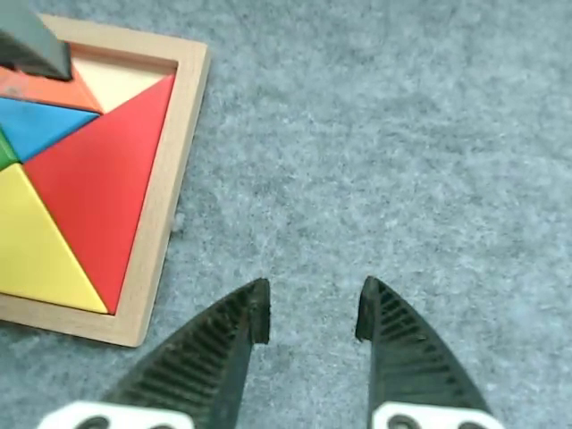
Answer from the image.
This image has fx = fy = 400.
Question: Camera-to-spot at pixel (52, 263) range in cm? A rough figure will do.
Answer: approx. 15 centimeters

Question: depth of the spot at pixel (542, 173)
I need it in cm. A rough figure will do.
Answer: approx. 16 centimeters

Question: What is the depth value of the spot at pixel (473, 230) in cm? A rough figure will do.
Answer: approx. 16 centimeters

Question: distance from camera to the spot at pixel (286, 212) in cm? A rough figure will do.
Answer: approx. 16 centimeters

Question: Depth of the spot at pixel (81, 298) from the viewer in cm? A rough figure will do.
Answer: approx. 15 centimeters

Question: What's the range from the camera to the spot at pixel (57, 319) in cm? A rough figure will do.
Answer: approx. 15 centimeters

Question: please estimate depth for the spot at pixel (525, 180)
I need it in cm. A rough figure will do.
Answer: approx. 16 centimeters

